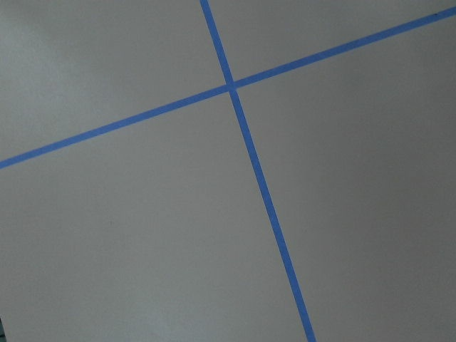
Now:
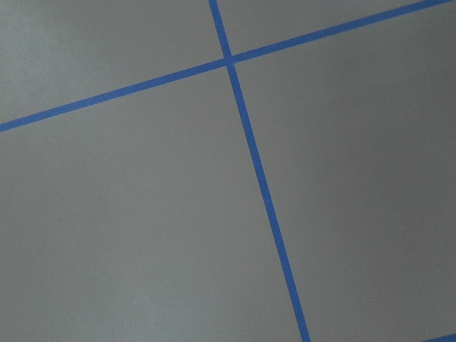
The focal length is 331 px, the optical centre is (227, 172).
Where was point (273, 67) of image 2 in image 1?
[274, 90]
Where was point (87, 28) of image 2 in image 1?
[95, 61]
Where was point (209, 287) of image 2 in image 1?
[220, 307]
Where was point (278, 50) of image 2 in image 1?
[279, 74]
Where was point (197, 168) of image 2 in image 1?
[204, 191]
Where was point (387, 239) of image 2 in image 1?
[395, 256]
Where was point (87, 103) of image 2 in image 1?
[98, 133]
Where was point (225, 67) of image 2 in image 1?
[228, 92]
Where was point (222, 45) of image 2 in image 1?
[224, 72]
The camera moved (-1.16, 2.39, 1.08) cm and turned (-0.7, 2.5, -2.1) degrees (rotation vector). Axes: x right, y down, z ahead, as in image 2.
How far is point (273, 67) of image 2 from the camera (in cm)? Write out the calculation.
In image 1: (274, 90)
Lens distortion: small
With the camera's turn undone = (274, 90) rotated by (0.7, -2.5, 2.1) degrees = (263, 88)
Disparity in y = 88 - 67 = 21 px
Pixels from centre = 88 - 172 = -84 px
Depth = (focal length · move down - pixels from centre · move ahead) / disparity = (331 · 2.39 - (-84) · 1.08) / 21 = (791.09 - (-90.72)) / 21 = 881.81 / 21 = 42.0 cm
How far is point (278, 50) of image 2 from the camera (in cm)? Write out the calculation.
In image 1: (279, 74)
Lens distortion: small
With the camera's turn undone = (279, 74) rotated by (0.7, -2.5, 2.1) degrees = (268, 72)
Disparity in y = 72 - 50 = 22 px
Pixels from centre = 72 - 172 = -100 px
Depth = (focal length · move down - pixels from centre · move ahead) / disparity = (331 · 2.39 - (-100) · 1.08) / 22 = (791.09 - (-108)) / 22 = 899.09 / 22 = 40.9 cm
